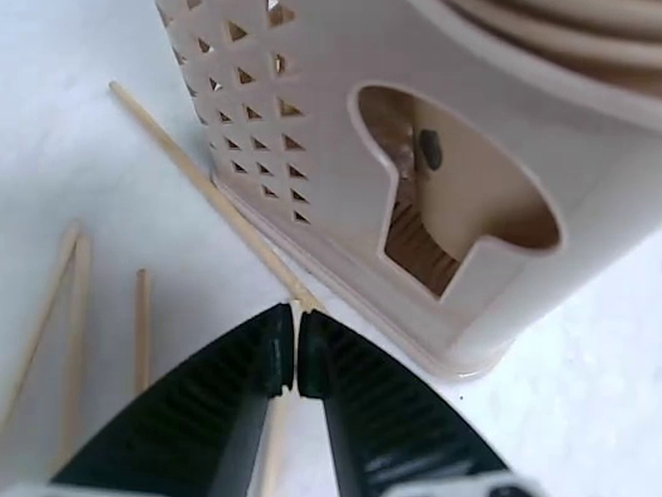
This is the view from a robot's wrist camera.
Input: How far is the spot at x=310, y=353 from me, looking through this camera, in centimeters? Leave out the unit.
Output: 12.7
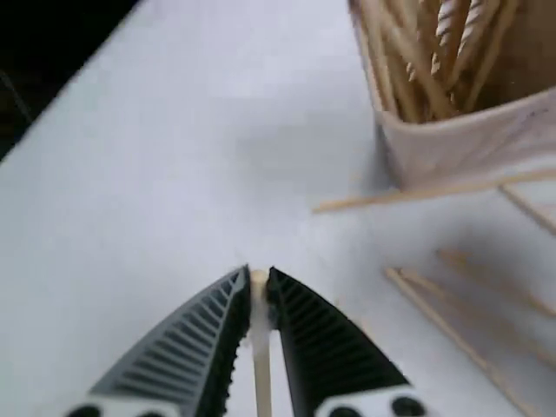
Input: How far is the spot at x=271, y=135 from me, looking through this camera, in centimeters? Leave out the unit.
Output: 33.2
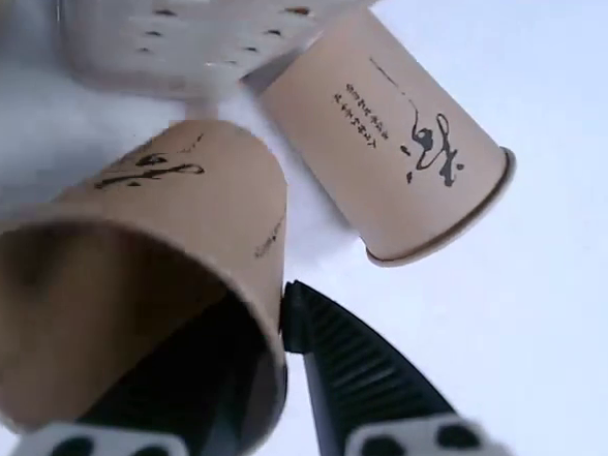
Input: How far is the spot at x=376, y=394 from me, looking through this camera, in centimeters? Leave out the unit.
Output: 9.1
